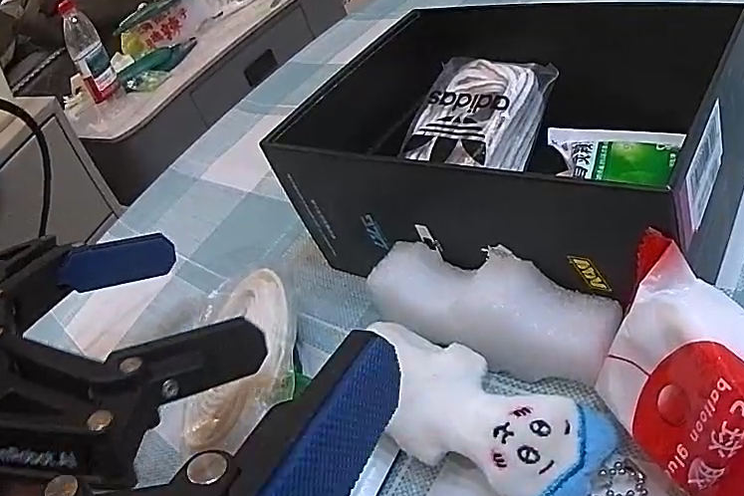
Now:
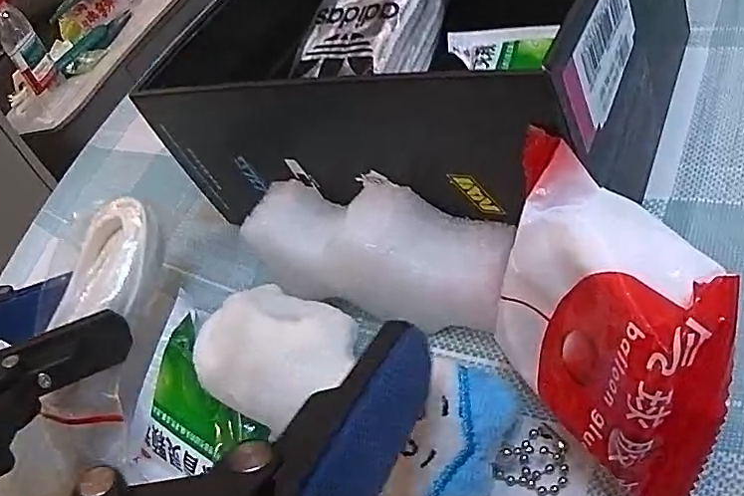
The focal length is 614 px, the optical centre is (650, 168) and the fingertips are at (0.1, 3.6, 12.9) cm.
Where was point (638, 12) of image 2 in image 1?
[726, 137]
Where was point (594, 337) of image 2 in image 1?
[687, 389]
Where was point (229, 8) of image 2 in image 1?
[352, 79]
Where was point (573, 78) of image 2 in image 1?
[684, 194]
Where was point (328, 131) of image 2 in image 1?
[457, 208]
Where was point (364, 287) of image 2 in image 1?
[487, 339]
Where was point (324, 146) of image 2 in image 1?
[449, 218]
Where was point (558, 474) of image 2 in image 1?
out of view
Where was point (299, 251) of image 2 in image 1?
[426, 304]
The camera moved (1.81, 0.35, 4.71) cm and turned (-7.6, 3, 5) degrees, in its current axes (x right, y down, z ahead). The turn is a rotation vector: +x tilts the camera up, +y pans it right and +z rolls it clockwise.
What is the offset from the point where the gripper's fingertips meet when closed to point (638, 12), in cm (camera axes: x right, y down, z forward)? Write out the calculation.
Same point in image 1: (726, 137)
Lens distortion: small
With the camera's turn undone = (726, 137) rotated by (7.6, -3, -5) degrees = (688, 50)
Parallax in x = 688 − 638 = 50 px
Pixels from centre = 688 − 650 = 38 px
Depth = (focal length × move right − pixels from centre × move ahead) ÷ parallax = (614 × 1.81 − 38 × 4.71) ÷ 50 = (1111.34 − 178.98) ÷ 50 = 932.36 ÷ 50 = 18.6 cm
Right of the camera = (x − centre x) × depth ÷ focal length = (638 − 650) × 18.6 ÷ 614 = -0.4 cm
Down from the camera = (y − centre y) × depth ÷ focal length = (12 − 168) × 18.6 ÷ 614 = -4.7 cm
Offset = (right, down, depth) − fingertips = (-0.4, -4.7, 18.6) − (0.1, 3.6, 12.9) = (-0.5, -8.3, 5.7) cm
Between the fingers? no
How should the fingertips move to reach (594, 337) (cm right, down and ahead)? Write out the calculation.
Same point in image 1: (687, 389)
Lens distortion: small
With the camera's turn undone = (687, 389) rotated by (7.6, -3, -5) degrees = (669, 298)
Parallax in x = 669 − 594 = 75 px
Pixels from centre = 669 − 650 = 19 px
Depth = (focal length × move right − pixels from centre × move ahead) ÷ parallax = (614 × 1.81 − 19 × 4.71) ÷ 75 = (1111.34 − 89.49) ÷ 75 = 1021.85 ÷ 75 = 13.6 cm
Right of the camera ≈ -1.3 cm
Down from the camera ≈ 3.9 cm
Offset = (right, down, depth) − fingertips = (-1.3, 3.9, 13.6) − (0.1, 3.6, 12.9) = (-1.4, 0.3, 0.7) cm
Between the fingers? maybe
